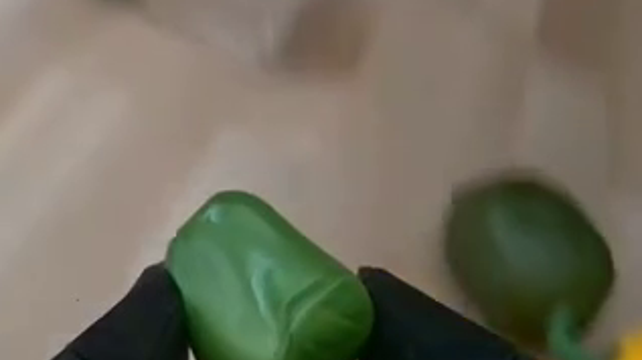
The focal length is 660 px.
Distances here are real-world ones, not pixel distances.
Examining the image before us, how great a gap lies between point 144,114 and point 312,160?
8.6 cm

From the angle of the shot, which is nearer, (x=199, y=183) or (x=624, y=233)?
(x=199, y=183)

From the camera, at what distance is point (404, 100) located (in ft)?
1.216

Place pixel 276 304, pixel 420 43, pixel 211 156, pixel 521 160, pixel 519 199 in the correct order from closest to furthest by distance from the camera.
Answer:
pixel 276 304, pixel 519 199, pixel 211 156, pixel 521 160, pixel 420 43

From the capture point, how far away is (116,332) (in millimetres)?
76

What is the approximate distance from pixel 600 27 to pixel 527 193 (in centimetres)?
23.2

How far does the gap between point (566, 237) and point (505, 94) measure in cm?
14.6

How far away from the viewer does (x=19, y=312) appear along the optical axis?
0.775 ft

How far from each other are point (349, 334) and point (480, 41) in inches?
14.17

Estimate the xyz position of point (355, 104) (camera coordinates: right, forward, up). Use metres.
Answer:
(0.017, 0.359, 0.040)

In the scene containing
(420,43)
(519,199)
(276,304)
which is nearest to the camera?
(276,304)

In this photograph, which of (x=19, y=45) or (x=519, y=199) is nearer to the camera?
(x=519, y=199)

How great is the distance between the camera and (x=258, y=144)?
32.3cm

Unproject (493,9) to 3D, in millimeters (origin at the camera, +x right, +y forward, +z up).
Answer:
(109, 451, 111)

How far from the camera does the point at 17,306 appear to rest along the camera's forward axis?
0.238 metres

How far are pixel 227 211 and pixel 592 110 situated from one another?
34.6 centimetres

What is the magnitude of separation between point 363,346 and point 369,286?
0.011m

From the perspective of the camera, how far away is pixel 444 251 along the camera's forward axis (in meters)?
0.305

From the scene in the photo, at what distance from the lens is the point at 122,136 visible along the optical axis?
30.5 cm

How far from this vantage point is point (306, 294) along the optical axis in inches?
3.56

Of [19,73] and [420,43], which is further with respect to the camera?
[420,43]

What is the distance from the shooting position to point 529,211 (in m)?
0.274

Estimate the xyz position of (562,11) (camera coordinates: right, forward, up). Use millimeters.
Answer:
(157, 466, 112)
